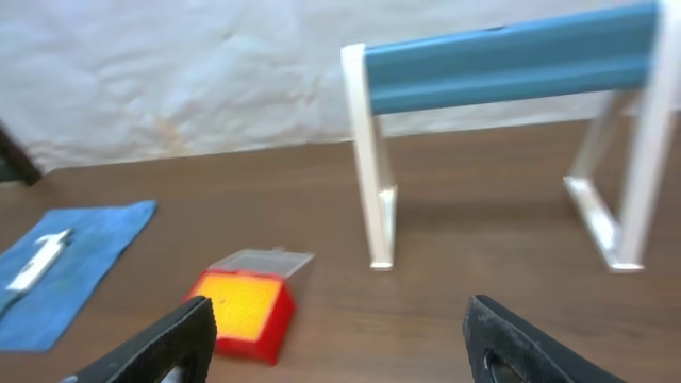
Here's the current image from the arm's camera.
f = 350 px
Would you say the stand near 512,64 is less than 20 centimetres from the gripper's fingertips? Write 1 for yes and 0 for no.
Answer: 0
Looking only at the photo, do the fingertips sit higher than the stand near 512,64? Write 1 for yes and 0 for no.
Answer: 0
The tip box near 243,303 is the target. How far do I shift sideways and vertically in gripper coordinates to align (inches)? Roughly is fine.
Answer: left by 5 inches, down by 9 inches
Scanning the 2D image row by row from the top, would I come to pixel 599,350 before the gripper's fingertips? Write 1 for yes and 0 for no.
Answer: 0
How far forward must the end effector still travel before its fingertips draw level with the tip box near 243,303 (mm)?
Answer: about 228 millimetres
